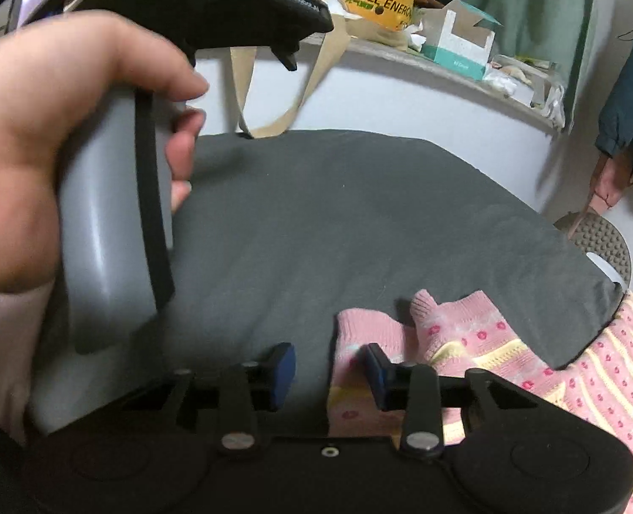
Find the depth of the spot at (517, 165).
80.9 cm

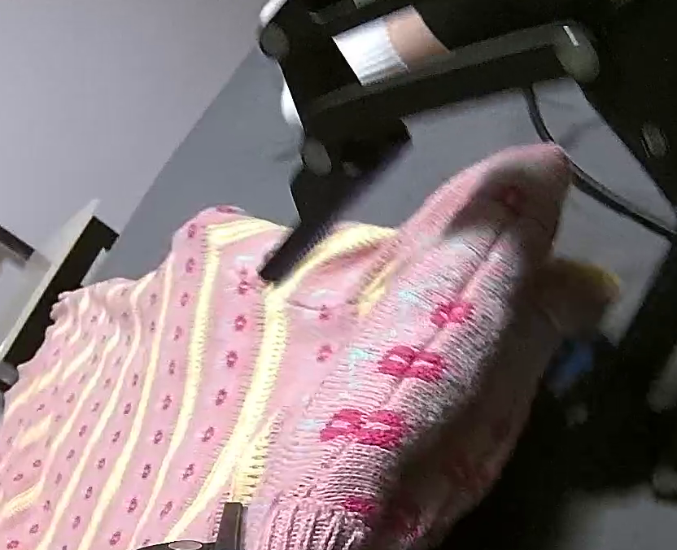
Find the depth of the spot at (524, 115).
31.4 cm

